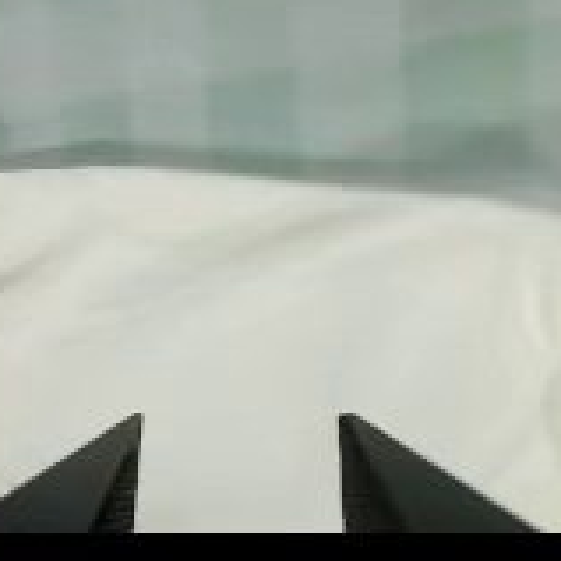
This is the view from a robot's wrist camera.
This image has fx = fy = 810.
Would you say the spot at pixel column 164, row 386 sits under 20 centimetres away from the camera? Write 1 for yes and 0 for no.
0
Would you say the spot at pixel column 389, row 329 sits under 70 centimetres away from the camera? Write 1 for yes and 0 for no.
1
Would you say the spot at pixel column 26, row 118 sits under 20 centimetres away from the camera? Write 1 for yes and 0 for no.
0
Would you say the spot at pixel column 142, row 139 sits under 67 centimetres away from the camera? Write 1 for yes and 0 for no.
1
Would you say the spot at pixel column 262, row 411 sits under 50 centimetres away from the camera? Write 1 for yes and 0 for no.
1
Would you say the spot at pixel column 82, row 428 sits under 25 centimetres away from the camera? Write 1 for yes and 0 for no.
0
